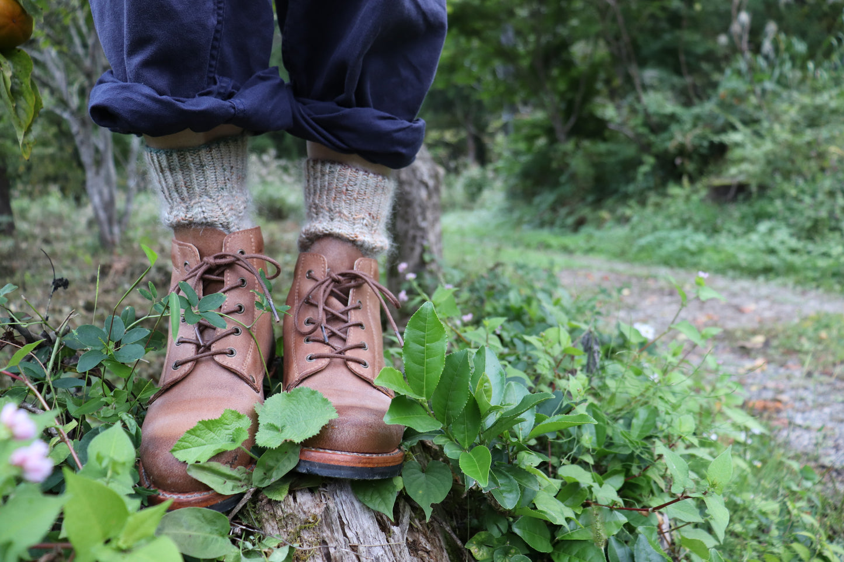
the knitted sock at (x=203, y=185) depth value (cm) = 63.0
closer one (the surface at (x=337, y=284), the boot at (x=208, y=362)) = boot at (x=208, y=362)
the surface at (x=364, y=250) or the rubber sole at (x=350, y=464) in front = rubber sole at (x=350, y=464)
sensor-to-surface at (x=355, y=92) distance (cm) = 70.2
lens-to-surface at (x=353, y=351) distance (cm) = 61.1
